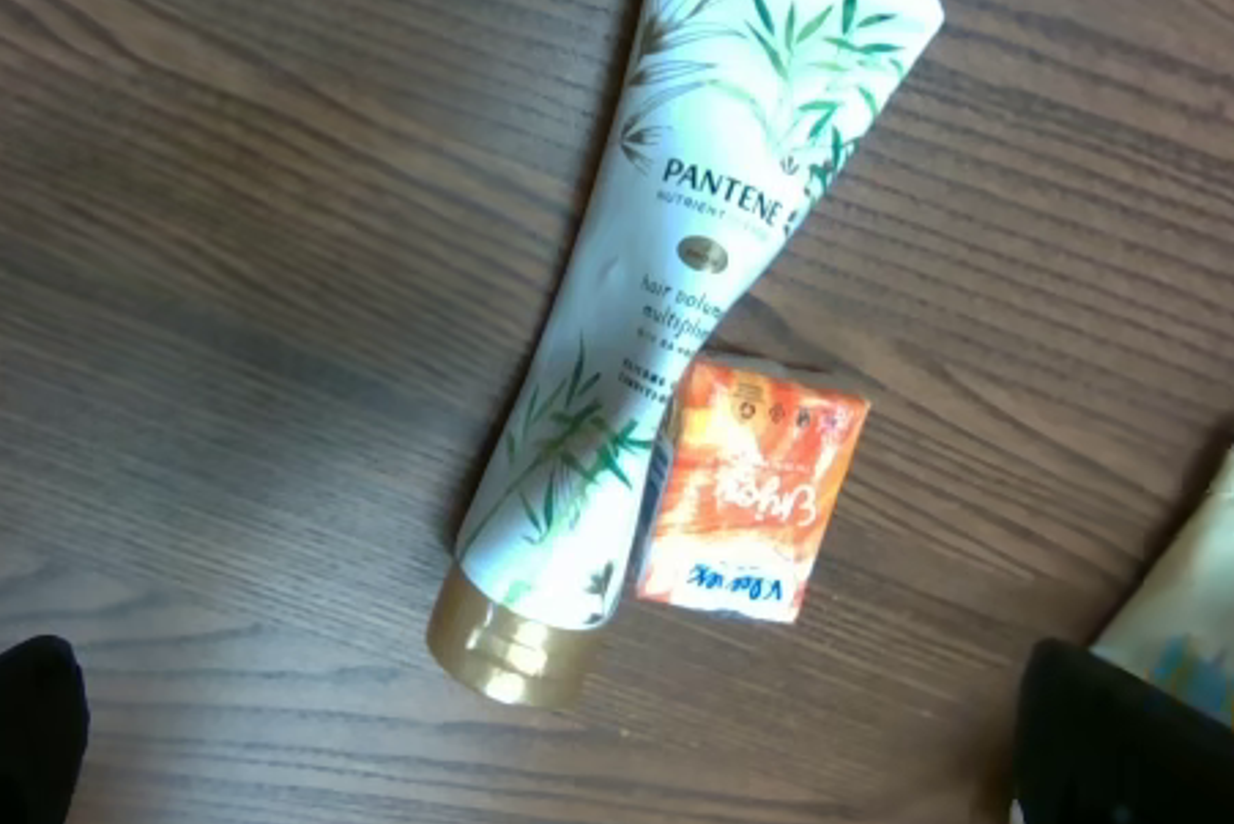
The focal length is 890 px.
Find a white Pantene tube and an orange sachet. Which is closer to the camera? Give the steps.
White Pantene tube: pixel (685, 318), depth ≈ 21.3 cm
Orange sachet: pixel (756, 491), depth ≈ 25.1 cm
Depths: 21.3 < 25.1
Closer: white Pantene tube
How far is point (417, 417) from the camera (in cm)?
26.6
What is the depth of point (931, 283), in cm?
26.9
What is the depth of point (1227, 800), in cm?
6.4
